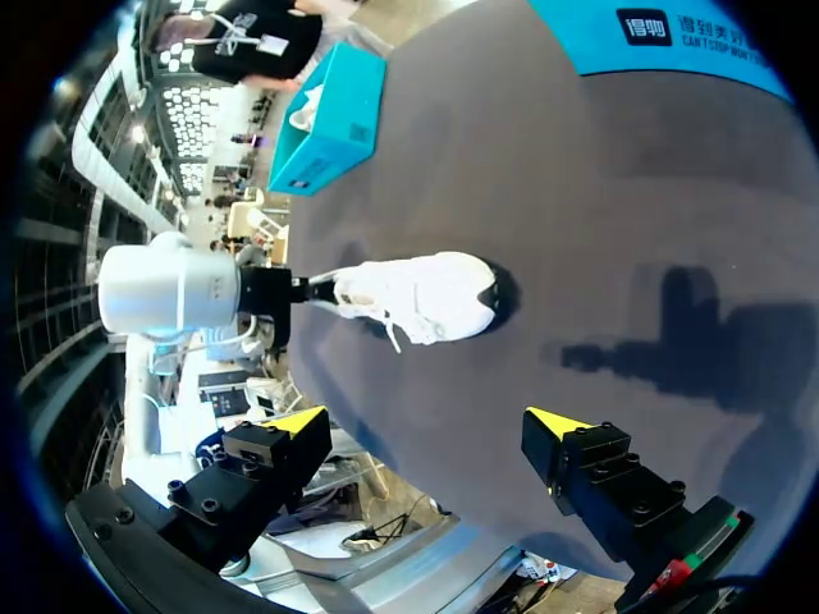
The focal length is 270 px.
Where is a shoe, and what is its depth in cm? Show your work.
Position in the image: (422, 296)
Endpoints: (399, 260), (409, 340)
Apparent size = √((409 - 399)² + (340 - 260)²) = 81 px
True size ≈ 9.2 cm
Distance from the camera = focal length × true size / apparent size = 270 × 9.2 / 81 = 30.7 cm
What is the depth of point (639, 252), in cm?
18.7
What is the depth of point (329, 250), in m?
0.613
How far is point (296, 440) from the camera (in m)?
0.075
